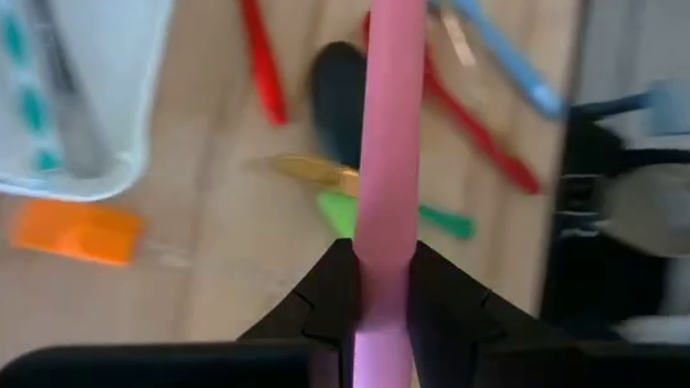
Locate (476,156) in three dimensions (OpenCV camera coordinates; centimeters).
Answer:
(13.0, -3.8, 41.3)

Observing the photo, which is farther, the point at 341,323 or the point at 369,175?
the point at 369,175

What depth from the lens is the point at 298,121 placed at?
316 mm

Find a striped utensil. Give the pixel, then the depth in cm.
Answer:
(13, 40), 20.3 cm

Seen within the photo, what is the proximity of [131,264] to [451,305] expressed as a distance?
245mm

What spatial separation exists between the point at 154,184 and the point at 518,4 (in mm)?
405

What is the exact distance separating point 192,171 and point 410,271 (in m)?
0.223

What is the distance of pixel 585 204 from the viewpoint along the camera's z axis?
17.42 inches

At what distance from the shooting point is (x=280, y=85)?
0.994ft

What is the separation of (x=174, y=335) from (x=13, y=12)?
8.06 inches

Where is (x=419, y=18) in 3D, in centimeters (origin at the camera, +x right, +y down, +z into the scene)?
(1.8, -4.2, 9.8)

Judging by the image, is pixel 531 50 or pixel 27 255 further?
pixel 531 50

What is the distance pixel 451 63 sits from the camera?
1.287 ft

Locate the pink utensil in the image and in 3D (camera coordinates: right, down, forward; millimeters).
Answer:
[391, 117], at (10, -17, 92)

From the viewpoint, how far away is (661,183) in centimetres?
75.1

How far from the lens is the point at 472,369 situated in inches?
2.41

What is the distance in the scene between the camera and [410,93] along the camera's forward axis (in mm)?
94

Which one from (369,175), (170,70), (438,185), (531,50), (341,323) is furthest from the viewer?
(531,50)

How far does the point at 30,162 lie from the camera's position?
8.87 inches
